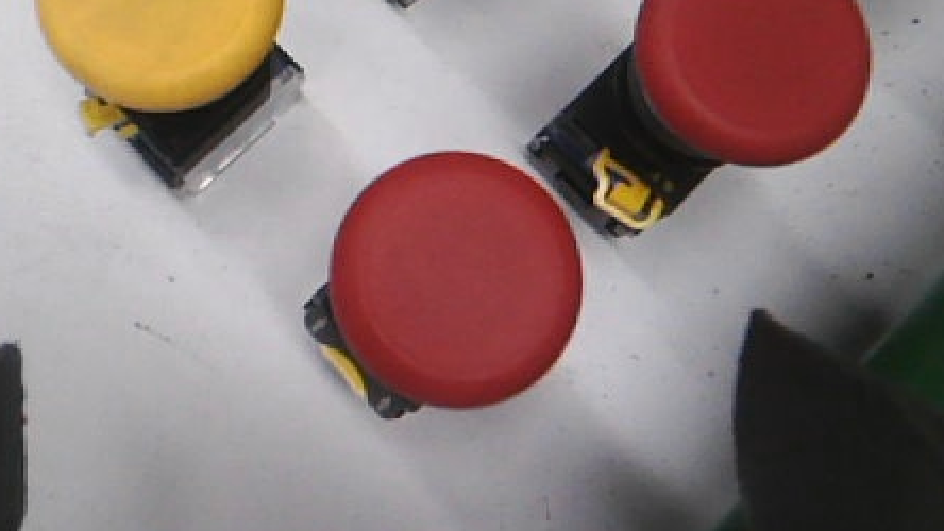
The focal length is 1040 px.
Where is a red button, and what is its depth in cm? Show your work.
Pixel: (453, 277)
Opposite edges: (456, 153), (456, 406)
Span in pixels = 406 - 153 = 253 px
Physical span ~ 3.8 cm
Depth = focal length * physical span / span in pixels = 1040 * 3.8 / 253 = 15.6 cm
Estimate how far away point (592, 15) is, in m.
0.24
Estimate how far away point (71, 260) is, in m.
0.22
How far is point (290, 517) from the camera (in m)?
0.21
